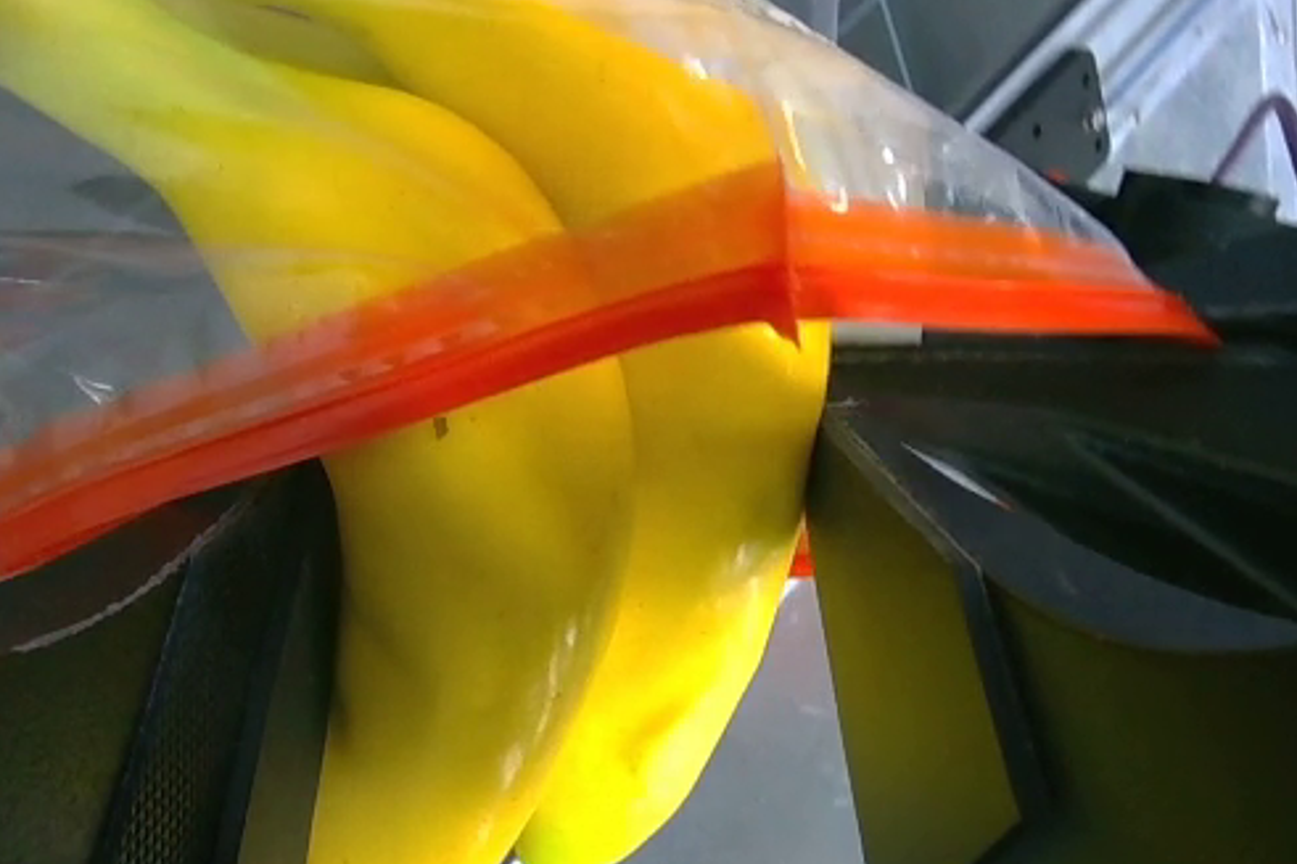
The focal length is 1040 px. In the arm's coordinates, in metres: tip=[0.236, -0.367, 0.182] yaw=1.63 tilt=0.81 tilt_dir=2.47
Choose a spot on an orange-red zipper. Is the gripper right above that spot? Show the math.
Orange-red zipper: pixel (423, 350)
Going straight down, the gripper lands at: (584, 423)
Gap right in the picture ≈ -0.037 m
Gap up in the picture ≈ 0.026 m
Picture right, in the arm's axes = (cos(yaw), sin(yaw)) = (cos(1.63), sin(1.63)) = (-0.059, 0.998)
Picture up, in the arm's axes = (-sin(yaw), cos(yaw)) = (-0.998, -0.059)
Move = gap right · picture right + gap up · picture up = -0.037 · (-0.059, 0.998) + 0.026 · (-0.998, -0.059) = (-0.024, -0.038) m
Goal = tip + move = (0.236, -0.367) + (-0.024, -0.038) = (0.212, -0.405) m
Distance to move = √((-0.024)² + (-0.038)²) = 0.045 m
Lined up (within 0.02 m)? 0.045 ≥ 0.02, so no
